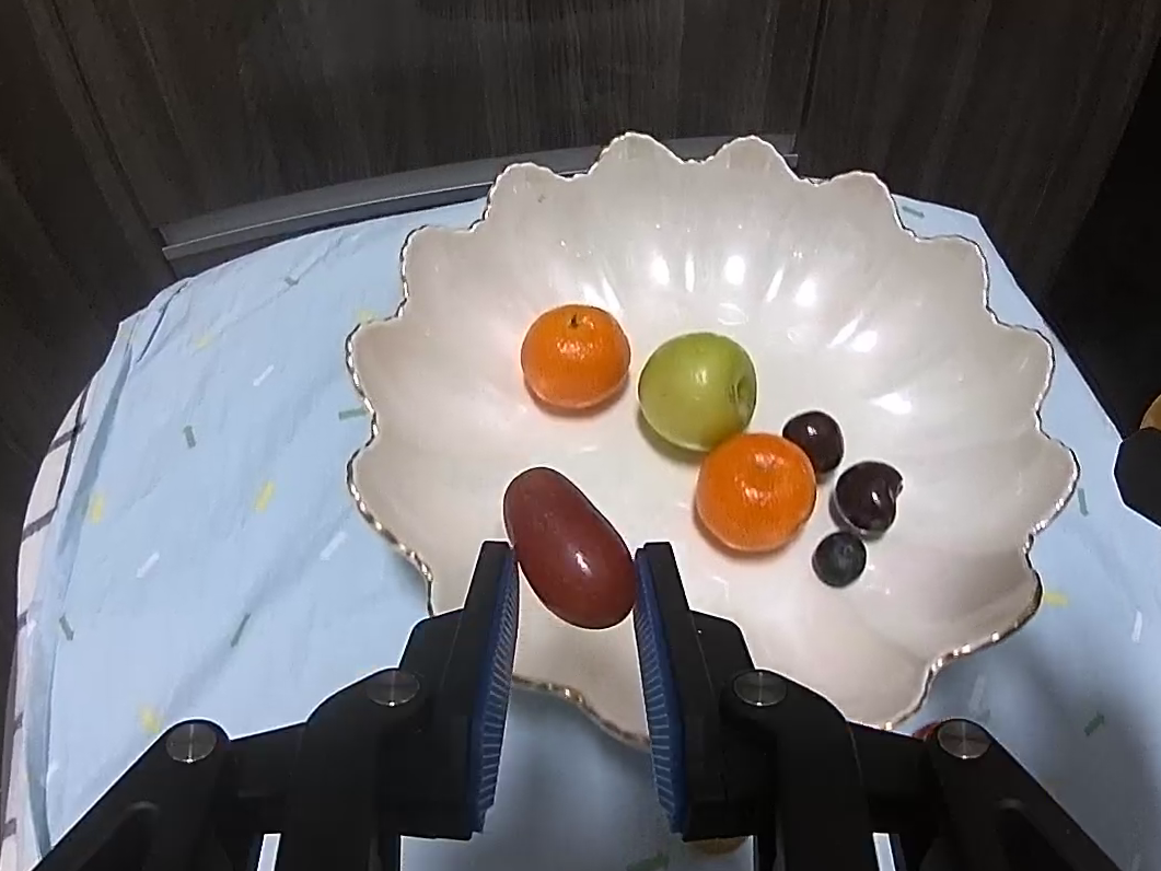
If the white scalloped bowl located at column 865, row 322 were picked up and set down at the cloth located at column 213, row 573, it would have traveled across the image to the left.
Looking at the image, the green apple is positioned relative to the cloth located at column 213, row 573 in this vertical direction: up.
the on-screen vertical direction for getting the white scalloped bowl located at column 865, row 322 to the glossy red oblong fruit located at column 572, row 554 is down
In the image, the white scalloped bowl located at column 865, row 322 is, relative to the glossy red oblong fruit located at column 572, row 554, on the right.
